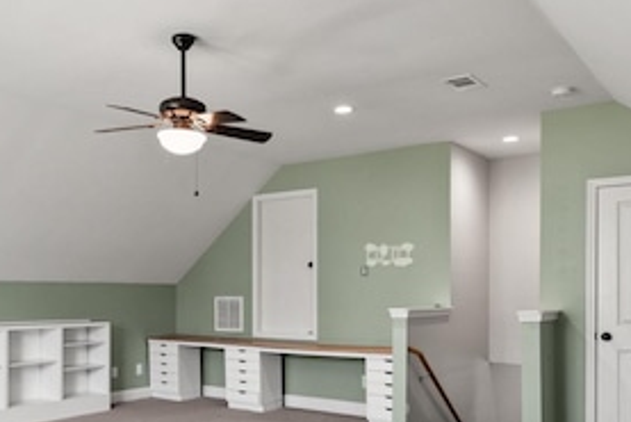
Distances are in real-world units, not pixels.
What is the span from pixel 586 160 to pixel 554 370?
1.65 meters

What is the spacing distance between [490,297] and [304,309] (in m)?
2.07

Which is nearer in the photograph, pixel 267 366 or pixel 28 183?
pixel 28 183

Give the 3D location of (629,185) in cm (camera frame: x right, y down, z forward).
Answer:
(230, -15, 557)

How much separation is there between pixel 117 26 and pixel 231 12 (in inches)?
26.3

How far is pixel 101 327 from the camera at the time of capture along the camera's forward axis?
22.8 ft

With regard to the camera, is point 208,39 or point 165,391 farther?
point 165,391

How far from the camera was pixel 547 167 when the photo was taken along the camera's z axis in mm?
5900

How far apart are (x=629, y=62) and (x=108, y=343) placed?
17.3 ft

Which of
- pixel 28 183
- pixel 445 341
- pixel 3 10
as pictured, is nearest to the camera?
pixel 3 10

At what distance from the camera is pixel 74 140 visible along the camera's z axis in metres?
5.75

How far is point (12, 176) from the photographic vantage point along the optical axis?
18.5 ft

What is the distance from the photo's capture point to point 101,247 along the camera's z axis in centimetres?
710

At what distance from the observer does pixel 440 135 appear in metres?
6.84

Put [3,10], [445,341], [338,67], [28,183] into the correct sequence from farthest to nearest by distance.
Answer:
[445,341] > [28,183] > [338,67] > [3,10]

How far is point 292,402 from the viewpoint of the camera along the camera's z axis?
738 cm

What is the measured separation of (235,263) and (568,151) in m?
3.87

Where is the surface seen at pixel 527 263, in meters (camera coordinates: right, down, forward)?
(2.22, 0.60, 7.76)

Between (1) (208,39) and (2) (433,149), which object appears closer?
(1) (208,39)

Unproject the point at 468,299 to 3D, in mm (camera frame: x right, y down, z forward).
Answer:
(1540, 953, 7344)

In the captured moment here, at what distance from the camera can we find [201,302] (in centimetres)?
829

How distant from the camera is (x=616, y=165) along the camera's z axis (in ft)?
18.5

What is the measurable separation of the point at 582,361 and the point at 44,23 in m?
4.58
